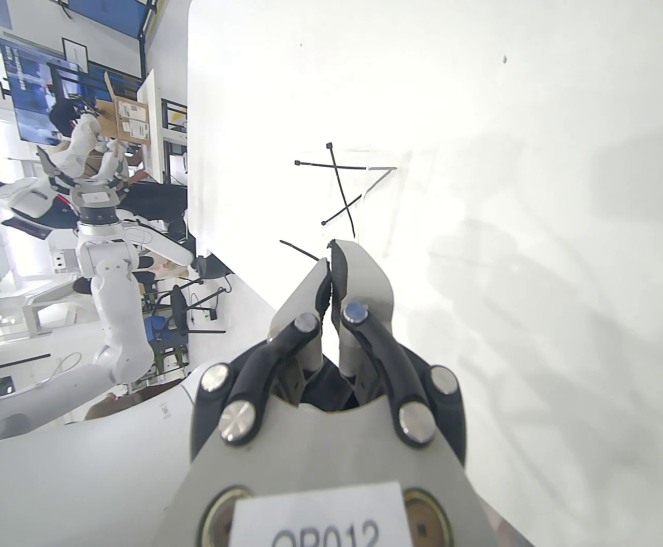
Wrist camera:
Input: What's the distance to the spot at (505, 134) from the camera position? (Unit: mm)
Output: 146 millimeters
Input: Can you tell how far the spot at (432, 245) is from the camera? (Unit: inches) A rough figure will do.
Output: 7 inches
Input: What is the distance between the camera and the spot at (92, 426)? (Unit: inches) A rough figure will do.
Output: 16 inches
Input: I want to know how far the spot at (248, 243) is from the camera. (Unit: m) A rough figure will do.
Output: 0.43 meters
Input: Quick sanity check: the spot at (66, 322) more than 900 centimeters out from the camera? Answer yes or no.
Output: no
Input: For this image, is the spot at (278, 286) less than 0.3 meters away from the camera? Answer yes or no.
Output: no
